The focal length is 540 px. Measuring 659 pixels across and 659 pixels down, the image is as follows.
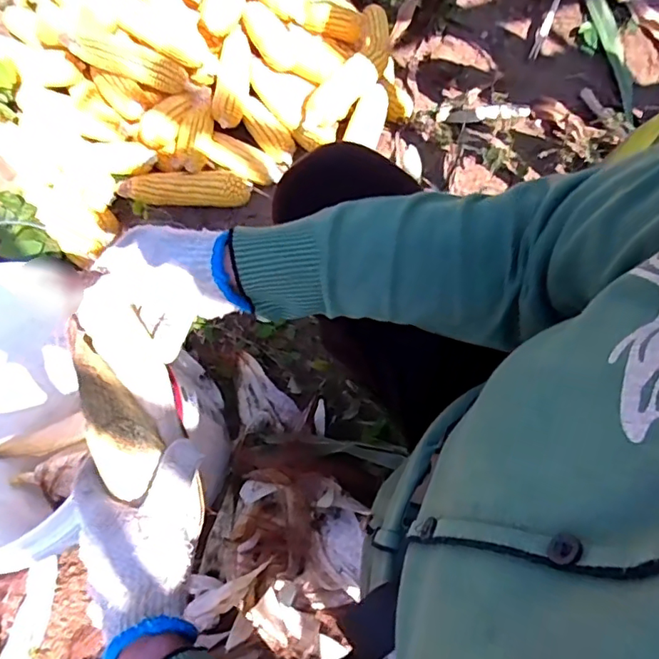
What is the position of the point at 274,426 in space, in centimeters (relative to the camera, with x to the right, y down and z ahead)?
(-8.7, 15.7, 85.5)

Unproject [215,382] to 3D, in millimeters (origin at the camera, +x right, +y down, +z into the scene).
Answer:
(-186, 88, 885)

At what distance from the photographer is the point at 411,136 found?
94.0cm

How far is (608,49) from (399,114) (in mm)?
439

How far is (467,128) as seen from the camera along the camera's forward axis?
0.949 metres

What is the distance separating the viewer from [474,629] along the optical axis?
20.1cm

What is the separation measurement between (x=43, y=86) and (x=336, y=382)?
0.721 meters

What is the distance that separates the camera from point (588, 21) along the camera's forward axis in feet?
3.374

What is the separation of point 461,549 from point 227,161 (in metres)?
0.788

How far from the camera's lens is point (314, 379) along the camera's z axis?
82.7 cm

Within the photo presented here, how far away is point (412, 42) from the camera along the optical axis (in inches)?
43.56

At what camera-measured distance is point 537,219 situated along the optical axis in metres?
0.332

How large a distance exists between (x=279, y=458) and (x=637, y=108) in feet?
2.907

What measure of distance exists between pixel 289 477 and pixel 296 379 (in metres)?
0.147

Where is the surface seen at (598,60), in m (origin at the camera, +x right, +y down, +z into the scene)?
(0.507, -0.505, 1.024)

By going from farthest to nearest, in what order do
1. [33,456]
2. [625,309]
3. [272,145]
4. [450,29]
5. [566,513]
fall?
[450,29], [272,145], [33,456], [625,309], [566,513]

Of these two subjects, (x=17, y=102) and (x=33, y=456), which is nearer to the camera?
(x=33, y=456)

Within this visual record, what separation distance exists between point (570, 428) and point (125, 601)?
28.3 cm

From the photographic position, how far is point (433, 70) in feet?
3.469

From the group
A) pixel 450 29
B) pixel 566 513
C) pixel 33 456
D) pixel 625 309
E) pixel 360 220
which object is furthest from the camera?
pixel 450 29

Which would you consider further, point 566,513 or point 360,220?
point 360,220

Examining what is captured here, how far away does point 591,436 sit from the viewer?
20.9 centimetres

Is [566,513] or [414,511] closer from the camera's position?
[566,513]
